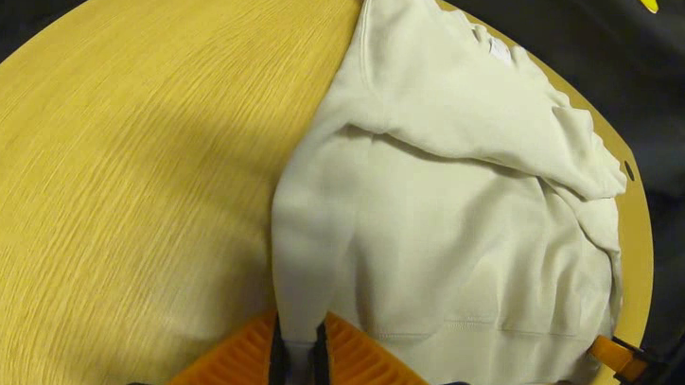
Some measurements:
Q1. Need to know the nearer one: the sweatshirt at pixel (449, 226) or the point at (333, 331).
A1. point at (333, 331)

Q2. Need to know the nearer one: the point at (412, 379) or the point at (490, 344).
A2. point at (412, 379)

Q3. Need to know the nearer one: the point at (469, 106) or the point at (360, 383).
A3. point at (360, 383)

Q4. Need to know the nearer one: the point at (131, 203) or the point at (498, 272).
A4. point at (131, 203)

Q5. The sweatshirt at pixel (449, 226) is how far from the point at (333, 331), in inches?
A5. 3.9

